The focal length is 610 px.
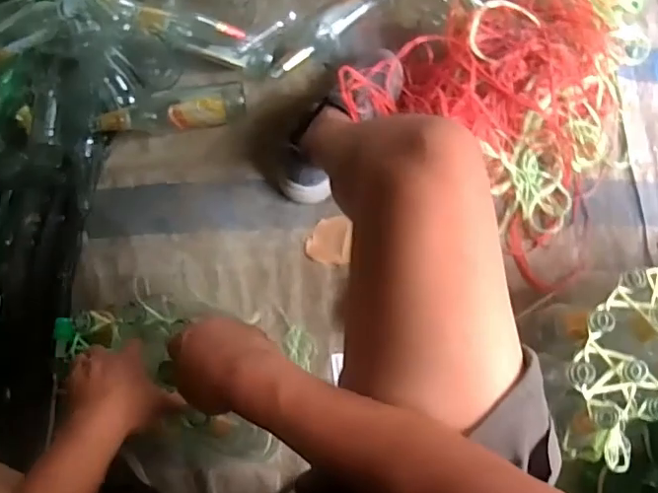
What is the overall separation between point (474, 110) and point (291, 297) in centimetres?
39.2

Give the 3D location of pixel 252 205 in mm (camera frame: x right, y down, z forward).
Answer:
(-122, -66, 954)

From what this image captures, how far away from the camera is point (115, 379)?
0.56 m

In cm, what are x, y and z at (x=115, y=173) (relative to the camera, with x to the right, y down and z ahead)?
(-36.6, -12.8, 98.8)

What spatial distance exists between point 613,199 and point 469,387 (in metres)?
0.62

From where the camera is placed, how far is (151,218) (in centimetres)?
94.7

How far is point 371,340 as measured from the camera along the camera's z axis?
1.534 ft

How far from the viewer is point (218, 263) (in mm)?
925

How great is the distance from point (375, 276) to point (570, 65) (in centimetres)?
60.9

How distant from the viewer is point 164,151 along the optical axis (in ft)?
3.20

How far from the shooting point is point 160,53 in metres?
0.97

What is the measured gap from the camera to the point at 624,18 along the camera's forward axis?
39.94 inches

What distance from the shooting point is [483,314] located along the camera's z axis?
43.9 cm

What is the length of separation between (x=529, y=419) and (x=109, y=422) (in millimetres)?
360

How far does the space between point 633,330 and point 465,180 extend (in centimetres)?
37.5

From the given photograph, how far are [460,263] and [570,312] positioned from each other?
302mm

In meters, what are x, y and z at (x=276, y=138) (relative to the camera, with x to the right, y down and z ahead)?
(-0.088, -0.173, 0.974)

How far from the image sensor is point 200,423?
61.9cm
